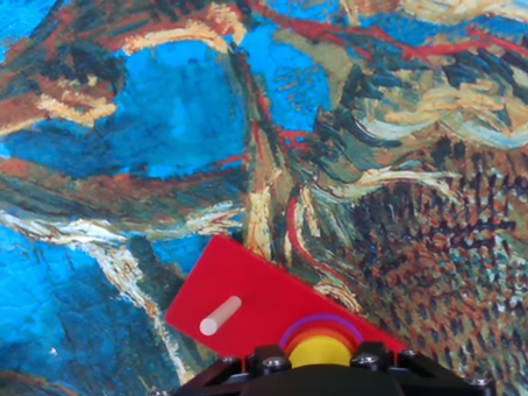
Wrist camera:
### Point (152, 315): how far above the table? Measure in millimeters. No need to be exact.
0 millimeters.

